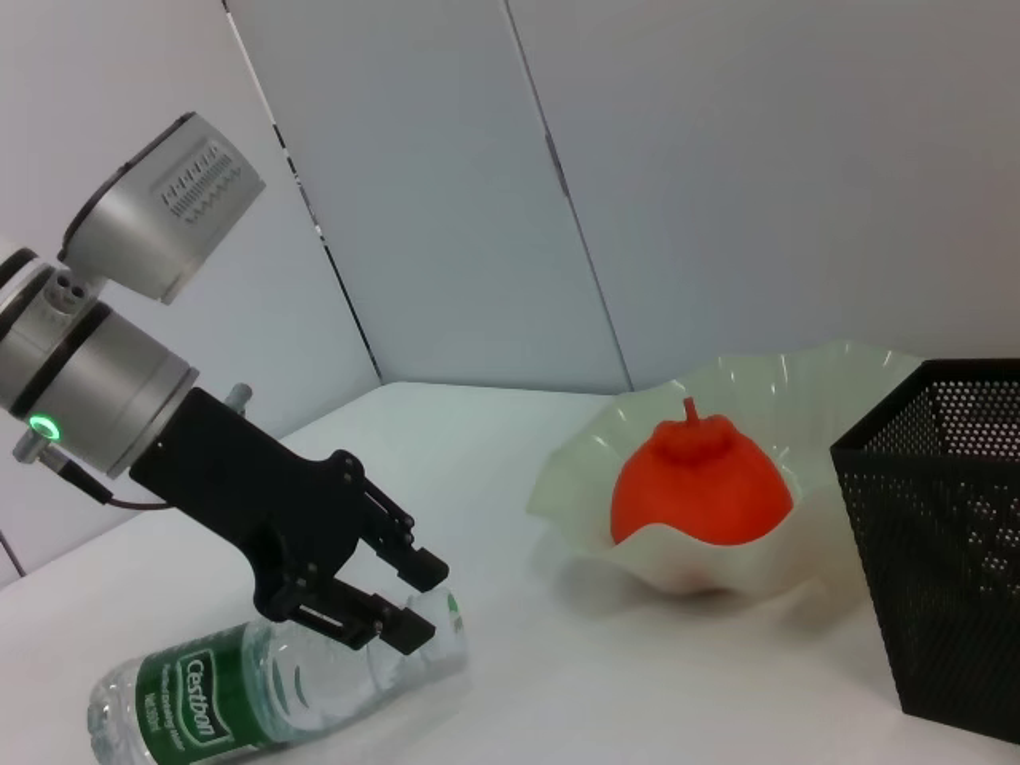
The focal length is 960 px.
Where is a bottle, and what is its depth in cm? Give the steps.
Pixel: (252, 686)
Opposite edges: (87, 727), (462, 635)
Apparent size = √((462 − 87)² + (727 − 635)²) = 386 px
True size ≈ 17.9 cm
Depth = focal length × true size ÷ apparent size = 960 × 17.9 ÷ 386 = 44.5 cm
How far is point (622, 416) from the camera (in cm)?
58.0
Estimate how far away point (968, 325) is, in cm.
54.6
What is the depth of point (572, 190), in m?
0.725
